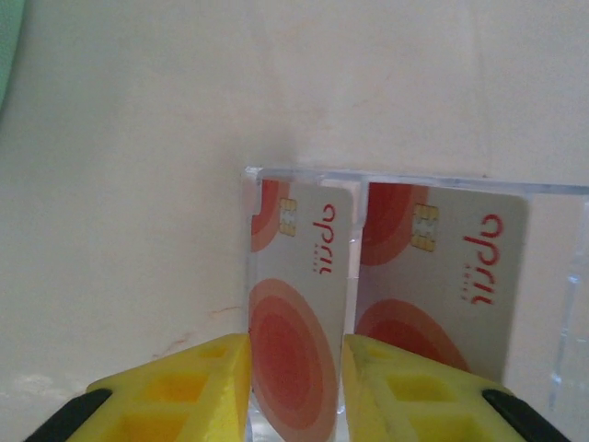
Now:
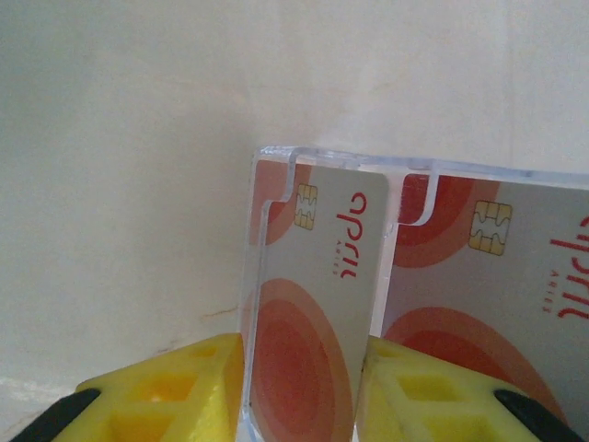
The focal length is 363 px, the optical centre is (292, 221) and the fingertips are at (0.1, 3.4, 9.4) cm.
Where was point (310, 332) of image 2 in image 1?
[300, 324]
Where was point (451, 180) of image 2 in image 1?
[395, 188]
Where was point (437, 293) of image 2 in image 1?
[393, 285]
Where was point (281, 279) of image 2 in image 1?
[272, 279]
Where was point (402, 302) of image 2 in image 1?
[368, 296]
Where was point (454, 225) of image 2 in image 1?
[400, 226]
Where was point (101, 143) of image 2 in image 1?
[122, 168]
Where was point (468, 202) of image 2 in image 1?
[409, 205]
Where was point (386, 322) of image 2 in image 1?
[358, 314]
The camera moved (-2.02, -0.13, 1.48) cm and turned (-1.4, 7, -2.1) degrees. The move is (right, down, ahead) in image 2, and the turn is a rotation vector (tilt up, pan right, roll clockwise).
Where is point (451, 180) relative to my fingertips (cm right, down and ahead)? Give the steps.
Match in image 1: (395, 188)
Lens distortion: small
Without the rotation = (395, 188) rotated by (1.4, -7, 2.1) degrees = (350, 183)
Disparity in x = 350 - 451 = -101 px
Pixels from centre = 350 - 292 = 58 px
Depth = (focal length * move right - pixels from centre * move ahead) / disparity = (363 * (-2.02) - 58 * 1.48) / (-101) = (-733.26 - 85.84) / (-101) = -819.1 / (-101) = 8.1 cm
Right of the camera = (x - centre x) * depth / focal length = (451 - 292) * 8.1 / 363 = 3.5 cm
Down from the camera = (y - centre y) * depth / focal length = (180 - 221) * 8.1 / 363 = -0.9 cm
Offset = (right, down, depth) - fingertips = (3.5, -0.9, 8.1) - (0.1, 3.4, 9.4) = (3.4, -4.3, -1.3) cm
Between the fingers? no
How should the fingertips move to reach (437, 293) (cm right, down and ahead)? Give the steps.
Match in image 1: (393, 285)
Lens distortion: small
Without the rotation = (393, 285) rotated by (1.4, -7, 2.1) degrees = (344, 277)
Disparity in x = 344 - 437 = -93 px
Pixels from centre = 344 - 292 = 52 px
Depth = (focal length * move right - pixels from centre * move ahead) / disparity = (363 * (-2.02) - 52 * 1.48) / (-93) = (-733.26 - 76.96) / (-93) = -810.22 / (-93) = 8.7 cm
Right of the camera = (x - centre x) * depth / focal length = (437 - 292) * 8.7 / 363 = 3.5 cm
Down from the camera = (y - centre y) * depth / focal length = (293 - 221) * 8.7 / 363 = 1.7 cm
Offset = (right, down, depth) - fingertips = (3.5, 1.7, 8.7) - (0.1, 3.4, 9.4) = (3.4, -1.7, -0.7) cm
Between the fingers? maybe
